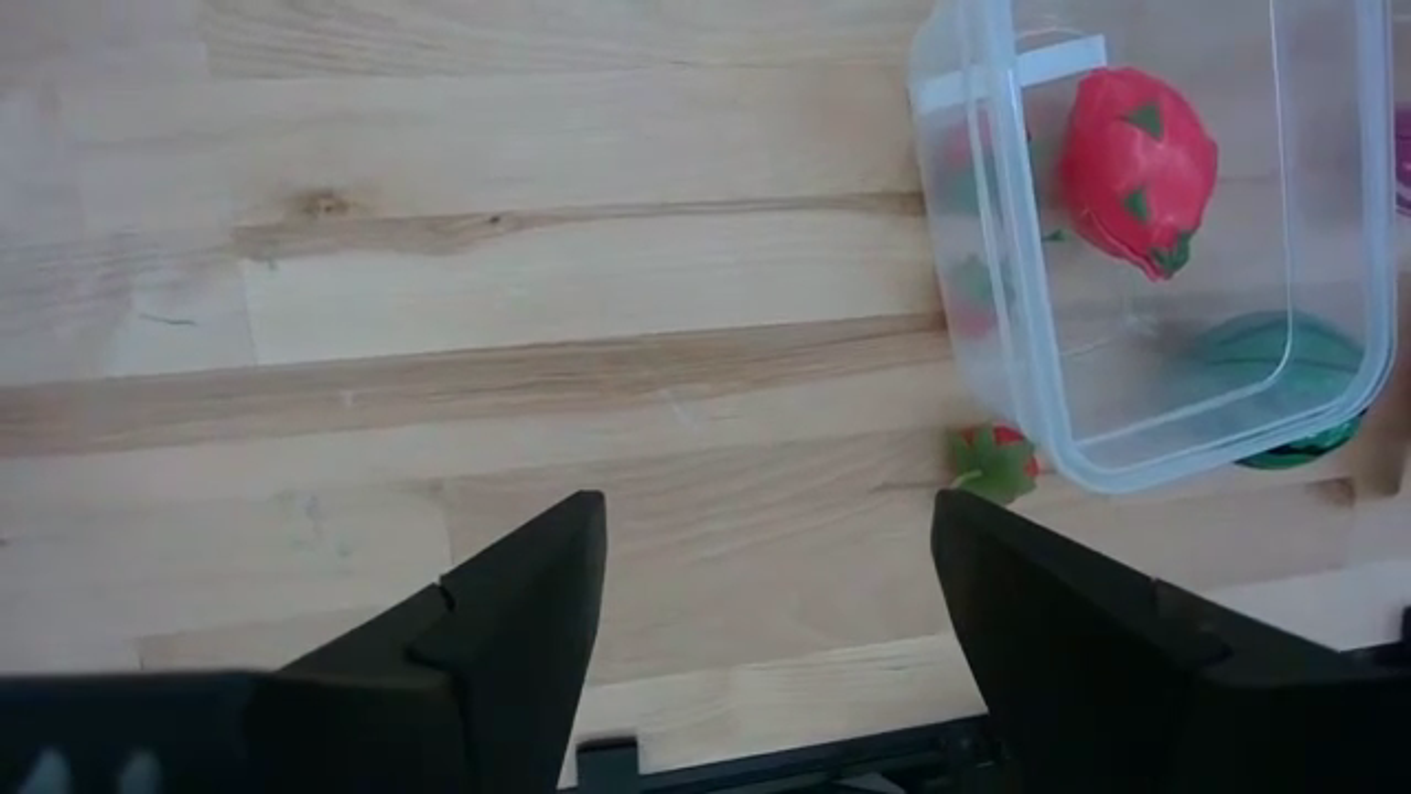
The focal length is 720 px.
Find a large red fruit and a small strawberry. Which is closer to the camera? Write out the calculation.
Large red fruit: pixel (1138, 164), depth ≈ 24.1 cm
Small strawberry: pixel (993, 451), depth ≈ 27.4 cm
Comparison: 24.1 < 27.4
Answer: large red fruit
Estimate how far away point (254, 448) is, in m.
0.250
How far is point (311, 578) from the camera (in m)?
0.261
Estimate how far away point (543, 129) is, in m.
0.248
